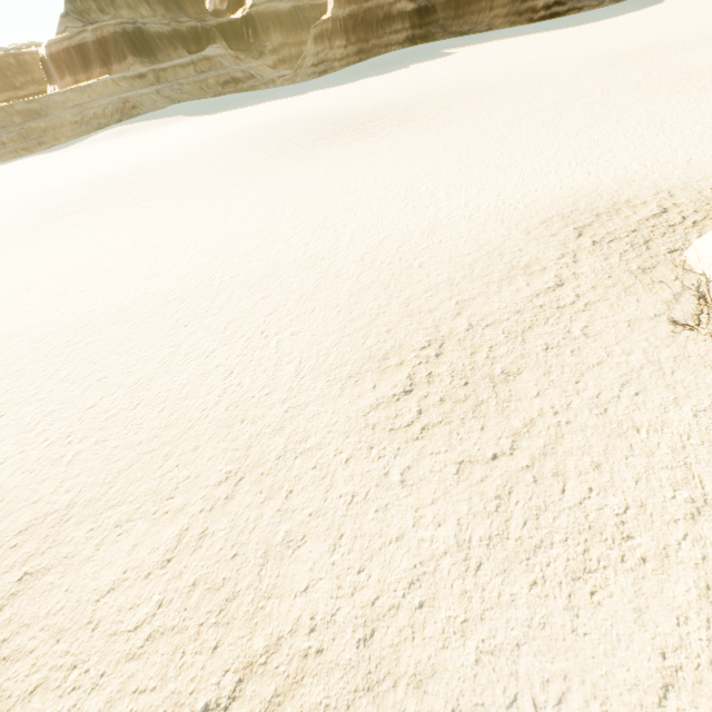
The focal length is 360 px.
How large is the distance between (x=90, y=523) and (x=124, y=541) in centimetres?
69

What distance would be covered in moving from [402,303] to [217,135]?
37.5 metres

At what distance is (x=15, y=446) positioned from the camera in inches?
241

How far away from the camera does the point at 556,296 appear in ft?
20.7

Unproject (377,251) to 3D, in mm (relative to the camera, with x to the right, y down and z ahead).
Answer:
(548, -2630, 9000)

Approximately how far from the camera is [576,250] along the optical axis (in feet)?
23.9

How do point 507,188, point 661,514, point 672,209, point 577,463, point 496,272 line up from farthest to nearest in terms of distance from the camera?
point 507,188, point 672,209, point 496,272, point 577,463, point 661,514

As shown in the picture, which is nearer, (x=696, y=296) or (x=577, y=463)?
(x=577, y=463)

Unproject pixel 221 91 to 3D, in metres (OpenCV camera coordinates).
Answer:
(-27.07, -53.34, 71.88)

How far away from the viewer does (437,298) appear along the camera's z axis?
6969 millimetres

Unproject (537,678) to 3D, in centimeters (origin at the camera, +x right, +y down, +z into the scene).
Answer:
(144, 255, 282)

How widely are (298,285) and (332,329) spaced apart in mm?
2197

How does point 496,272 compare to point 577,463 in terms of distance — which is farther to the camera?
point 496,272

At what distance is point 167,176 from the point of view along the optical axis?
2308 centimetres

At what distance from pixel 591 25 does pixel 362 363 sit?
65921 mm

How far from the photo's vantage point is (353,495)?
426cm

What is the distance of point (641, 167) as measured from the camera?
974 centimetres

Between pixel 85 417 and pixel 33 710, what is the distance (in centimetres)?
417

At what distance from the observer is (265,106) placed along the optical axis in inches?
1964

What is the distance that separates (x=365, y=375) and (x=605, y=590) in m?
3.76

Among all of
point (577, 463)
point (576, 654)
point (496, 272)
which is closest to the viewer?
point (576, 654)

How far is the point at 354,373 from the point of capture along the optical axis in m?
5.85

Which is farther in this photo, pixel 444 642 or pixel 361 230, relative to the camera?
pixel 361 230
